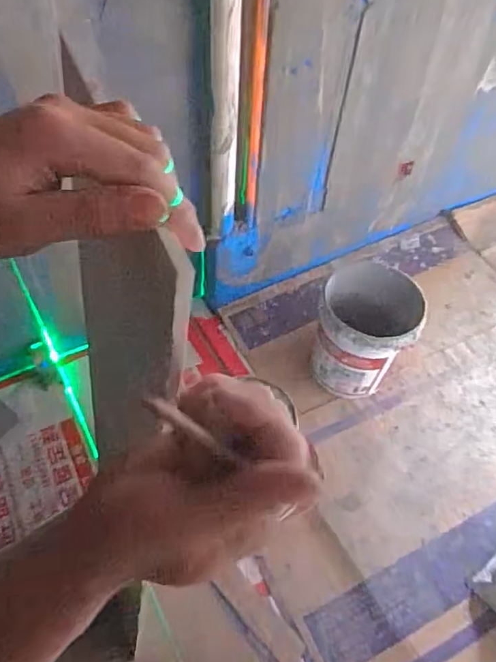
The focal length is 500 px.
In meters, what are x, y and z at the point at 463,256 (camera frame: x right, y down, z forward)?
(0.941, -0.329, 2.229)

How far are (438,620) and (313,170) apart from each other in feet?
4.540

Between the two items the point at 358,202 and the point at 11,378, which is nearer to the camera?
the point at 11,378

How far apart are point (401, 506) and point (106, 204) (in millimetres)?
1501

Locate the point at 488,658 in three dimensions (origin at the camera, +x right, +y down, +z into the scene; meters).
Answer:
(0.610, 0.833, 1.281)

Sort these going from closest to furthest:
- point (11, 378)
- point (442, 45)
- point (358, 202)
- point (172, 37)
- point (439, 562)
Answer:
point (172, 37) < point (439, 562) < point (442, 45) < point (11, 378) < point (358, 202)

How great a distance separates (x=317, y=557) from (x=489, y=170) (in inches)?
77.14

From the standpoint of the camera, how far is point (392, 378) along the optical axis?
1.782m

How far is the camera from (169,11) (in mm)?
1230

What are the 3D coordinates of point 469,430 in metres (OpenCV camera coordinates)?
(0.754, 0.340, 1.728)

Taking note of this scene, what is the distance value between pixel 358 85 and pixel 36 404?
146.6cm

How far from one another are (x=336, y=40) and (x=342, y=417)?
1.125 meters

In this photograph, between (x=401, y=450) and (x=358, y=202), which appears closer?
(x=401, y=450)

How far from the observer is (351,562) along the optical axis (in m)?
1.431

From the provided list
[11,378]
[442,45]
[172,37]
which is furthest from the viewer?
[11,378]

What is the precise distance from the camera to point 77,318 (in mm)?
1818

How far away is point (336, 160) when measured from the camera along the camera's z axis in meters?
1.710

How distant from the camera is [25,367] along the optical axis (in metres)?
1.751

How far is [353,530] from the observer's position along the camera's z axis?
148.3 centimetres

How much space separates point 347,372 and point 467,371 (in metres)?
0.553

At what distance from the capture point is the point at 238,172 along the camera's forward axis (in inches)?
61.17

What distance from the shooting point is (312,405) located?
5.605 feet

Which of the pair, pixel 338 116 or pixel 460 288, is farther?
pixel 460 288
